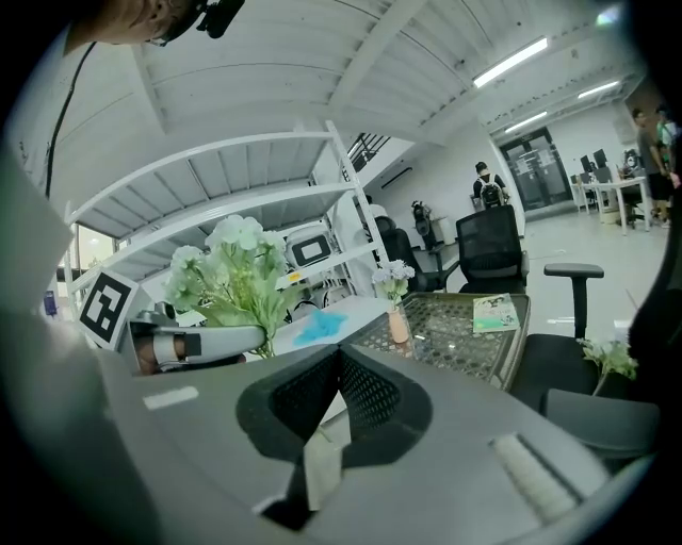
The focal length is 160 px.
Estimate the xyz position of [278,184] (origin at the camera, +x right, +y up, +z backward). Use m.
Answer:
(-0.593, 0.771, -1.349)

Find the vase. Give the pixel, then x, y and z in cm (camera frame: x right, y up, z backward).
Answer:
[401, 326], at (21.8, -21.9, -55.7)

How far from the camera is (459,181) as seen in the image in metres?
3.057

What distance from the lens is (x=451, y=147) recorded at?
9.382ft

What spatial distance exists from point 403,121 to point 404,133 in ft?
0.715

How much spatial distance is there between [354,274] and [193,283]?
1.410 metres

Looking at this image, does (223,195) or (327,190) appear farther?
(223,195)

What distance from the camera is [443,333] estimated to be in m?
0.507

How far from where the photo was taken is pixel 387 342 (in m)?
0.602

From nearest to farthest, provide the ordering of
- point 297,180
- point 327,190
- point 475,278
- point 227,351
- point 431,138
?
point 227,351 < point 327,190 < point 475,278 < point 297,180 < point 431,138

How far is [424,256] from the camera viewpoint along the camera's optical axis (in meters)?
4.053

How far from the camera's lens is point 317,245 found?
1038 millimetres

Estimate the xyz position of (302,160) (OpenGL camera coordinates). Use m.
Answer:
(-0.326, 0.870, -1.146)

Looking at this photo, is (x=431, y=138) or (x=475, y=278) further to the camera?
(x=431, y=138)

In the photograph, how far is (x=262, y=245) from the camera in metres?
0.183

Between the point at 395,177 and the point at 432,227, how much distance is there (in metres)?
1.797

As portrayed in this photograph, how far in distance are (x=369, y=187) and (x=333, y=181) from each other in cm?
388.2

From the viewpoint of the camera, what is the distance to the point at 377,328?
0.737 m
